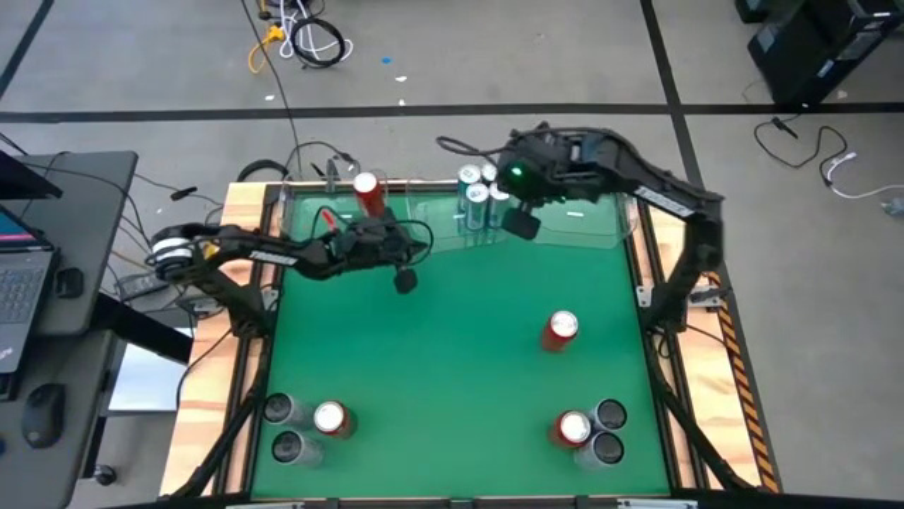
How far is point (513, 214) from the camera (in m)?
0.738
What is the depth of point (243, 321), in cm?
91.1
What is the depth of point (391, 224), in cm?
91.0
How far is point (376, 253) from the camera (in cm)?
91.7
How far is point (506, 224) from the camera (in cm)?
74.1
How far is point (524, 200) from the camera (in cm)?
75.1
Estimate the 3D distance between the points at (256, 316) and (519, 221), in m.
0.565
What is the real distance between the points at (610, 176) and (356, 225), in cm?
46.5
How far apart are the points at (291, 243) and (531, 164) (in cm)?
45.4
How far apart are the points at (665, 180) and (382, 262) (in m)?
0.554
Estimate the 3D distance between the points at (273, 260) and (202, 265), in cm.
12.2
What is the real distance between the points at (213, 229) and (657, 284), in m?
0.831
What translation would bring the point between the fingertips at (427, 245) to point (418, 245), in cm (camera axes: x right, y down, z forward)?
-1.8, 0.0, -1.8
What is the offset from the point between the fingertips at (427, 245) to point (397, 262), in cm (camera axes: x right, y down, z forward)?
-6.0, 3.7, -6.6
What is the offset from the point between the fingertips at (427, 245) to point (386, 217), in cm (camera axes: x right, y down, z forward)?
-8.5, -6.0, -5.8
